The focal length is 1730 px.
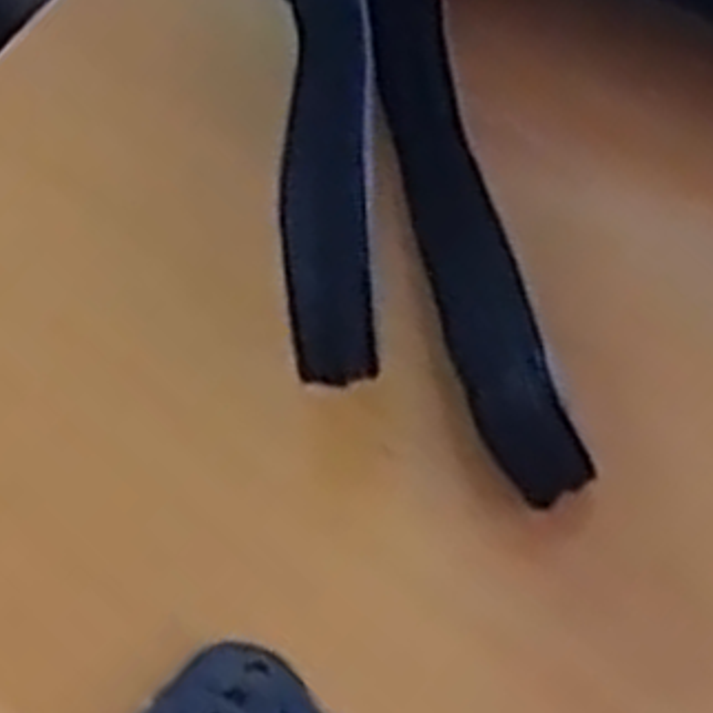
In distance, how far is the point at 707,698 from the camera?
364 mm

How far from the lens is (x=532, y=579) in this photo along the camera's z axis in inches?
14.89

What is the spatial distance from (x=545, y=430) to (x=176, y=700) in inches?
3.70

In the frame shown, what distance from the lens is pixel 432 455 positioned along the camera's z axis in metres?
0.39

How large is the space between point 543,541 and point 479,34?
0.12 m

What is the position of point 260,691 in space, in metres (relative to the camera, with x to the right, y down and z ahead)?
(-0.019, 0.068, 0.347)

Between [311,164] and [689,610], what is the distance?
12.5cm

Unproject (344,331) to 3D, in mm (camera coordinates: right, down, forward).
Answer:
(-3, -5, 346)

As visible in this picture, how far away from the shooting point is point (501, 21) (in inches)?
16.60

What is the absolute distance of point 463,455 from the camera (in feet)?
1.28

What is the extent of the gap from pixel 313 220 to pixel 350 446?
0.06 metres

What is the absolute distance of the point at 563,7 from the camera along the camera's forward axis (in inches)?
16.75

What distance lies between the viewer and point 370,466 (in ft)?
1.28

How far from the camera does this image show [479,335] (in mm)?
370

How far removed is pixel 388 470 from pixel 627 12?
0.13 meters

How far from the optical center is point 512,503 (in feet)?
1.26

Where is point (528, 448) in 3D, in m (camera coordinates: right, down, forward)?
(0.036, 0.019, 0.362)
